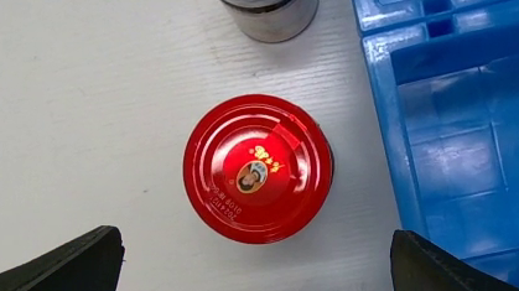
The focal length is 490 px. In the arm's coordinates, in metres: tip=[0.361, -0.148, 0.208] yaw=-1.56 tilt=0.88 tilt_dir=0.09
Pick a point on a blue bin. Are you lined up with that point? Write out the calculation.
Blue bin: pixel (515, 4)
Where the gripper would land if it went straight down: (274, 222)
Gap right in the picture ≈ 0.107 m
Gap up in the picture ≈ 0.097 m
Picture right, in the arm's axes = (cos(yaw), sin(yaw)) = (cos(-1.56), sin(-1.56)) = (0.011, -1.000)
Picture up, in the arm's axes = (-sin(yaw), cos(yaw)) = (1.000, 0.011)
Move = gap right × picture right + gap up × picture up = 0.107 × (0.011, -1.000) + 0.097 × (1.000, 0.011) = (0.098, -0.106) m
Target = tip + move = (0.361, -0.148) + (0.098, -0.106) = (0.459, -0.254) m
Distance to move = √(0.098² + (-0.106)²) = 0.144 m
Lined up (within 0.02 m)? 0.144 ≥ 0.02, so no
